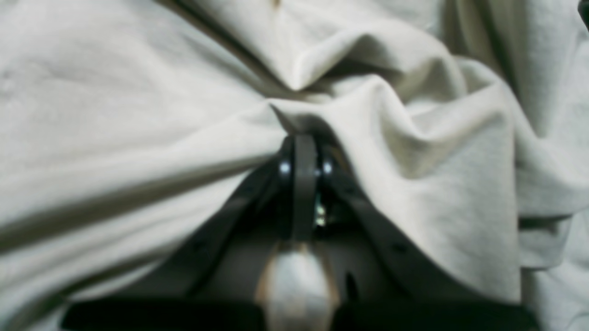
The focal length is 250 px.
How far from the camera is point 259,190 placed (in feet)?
0.279

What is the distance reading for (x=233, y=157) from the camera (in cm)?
10.9

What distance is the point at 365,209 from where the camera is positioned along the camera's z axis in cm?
7.6

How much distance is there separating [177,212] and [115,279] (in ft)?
0.131

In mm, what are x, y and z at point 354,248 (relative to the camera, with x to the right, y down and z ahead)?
(16, 24, 74)

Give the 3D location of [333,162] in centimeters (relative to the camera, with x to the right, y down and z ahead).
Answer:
(1.3, -0.2, 9.8)

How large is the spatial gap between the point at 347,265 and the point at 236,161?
62mm

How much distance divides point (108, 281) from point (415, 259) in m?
0.124

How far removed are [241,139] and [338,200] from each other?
0.171 feet

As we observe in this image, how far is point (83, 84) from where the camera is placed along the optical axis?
0.359 feet

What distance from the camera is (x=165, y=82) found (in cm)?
11.3

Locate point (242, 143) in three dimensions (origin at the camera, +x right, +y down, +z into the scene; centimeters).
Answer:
(-2.5, -1.1, 11.0)

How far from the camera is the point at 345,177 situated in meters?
0.093

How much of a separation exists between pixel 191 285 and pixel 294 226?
0.051m

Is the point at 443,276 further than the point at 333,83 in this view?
No

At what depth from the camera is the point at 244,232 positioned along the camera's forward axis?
7.4 cm

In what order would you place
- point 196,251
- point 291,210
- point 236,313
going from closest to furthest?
point 236,313 → point 196,251 → point 291,210

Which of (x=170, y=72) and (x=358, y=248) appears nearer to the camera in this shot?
(x=358, y=248)

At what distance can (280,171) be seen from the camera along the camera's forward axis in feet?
0.310

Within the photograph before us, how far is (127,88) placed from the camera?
112 mm

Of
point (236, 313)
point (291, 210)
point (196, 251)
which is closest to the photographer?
point (236, 313)
